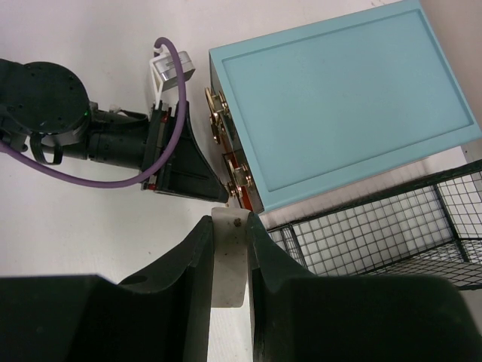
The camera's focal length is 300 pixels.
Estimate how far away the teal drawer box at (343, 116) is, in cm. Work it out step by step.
True size ≈ 15.9 cm
Endpoints: (311, 24), (364, 177)
Size in pixels = √((364 - 311)² + (177 - 24)²) = 162 px
Distance = focal length · true size / size in pixels = 300 · 15.9 / 162 = 29.4 cm
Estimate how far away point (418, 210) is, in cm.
42.2
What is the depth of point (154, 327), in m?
0.052
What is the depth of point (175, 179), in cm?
31.8
